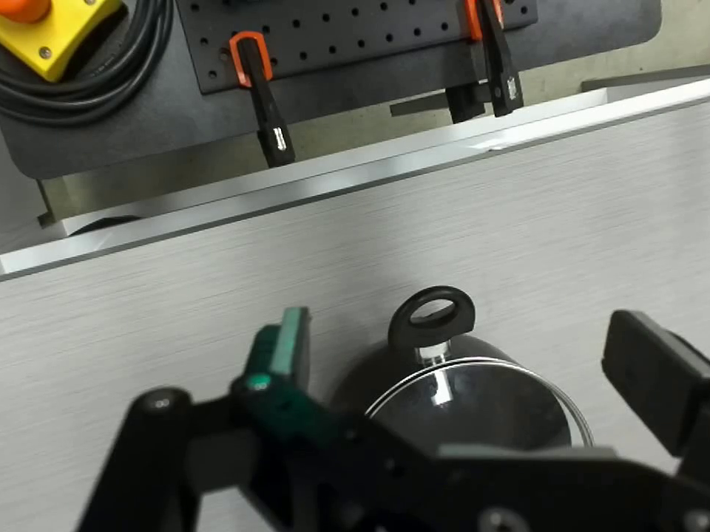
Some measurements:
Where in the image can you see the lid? (487, 403)
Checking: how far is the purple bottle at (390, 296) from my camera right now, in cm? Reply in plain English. This photo doesn't show any purple bottle.
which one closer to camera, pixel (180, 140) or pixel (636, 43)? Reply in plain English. Closer: pixel (180, 140)
